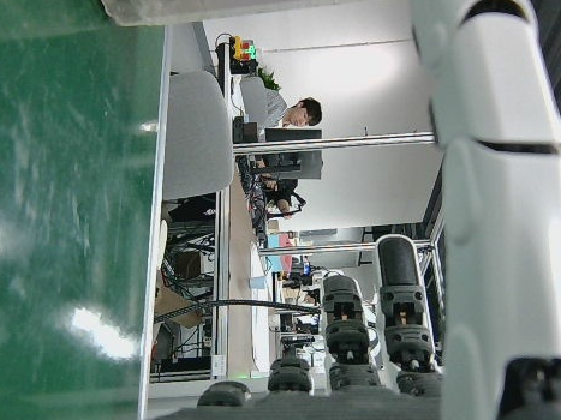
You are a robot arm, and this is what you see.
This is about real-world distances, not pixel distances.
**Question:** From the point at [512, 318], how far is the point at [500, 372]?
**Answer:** 7 mm.

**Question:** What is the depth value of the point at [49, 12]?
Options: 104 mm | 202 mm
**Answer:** 202 mm

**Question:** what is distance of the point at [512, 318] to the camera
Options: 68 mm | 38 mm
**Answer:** 68 mm

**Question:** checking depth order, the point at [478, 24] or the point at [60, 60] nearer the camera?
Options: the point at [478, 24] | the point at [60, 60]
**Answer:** the point at [478, 24]

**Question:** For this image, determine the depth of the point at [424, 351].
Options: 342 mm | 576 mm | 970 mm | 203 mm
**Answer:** 203 mm

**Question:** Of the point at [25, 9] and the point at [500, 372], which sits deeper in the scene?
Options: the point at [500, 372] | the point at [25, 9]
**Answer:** the point at [25, 9]

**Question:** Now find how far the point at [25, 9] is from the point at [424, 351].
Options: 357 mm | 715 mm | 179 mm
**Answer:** 179 mm

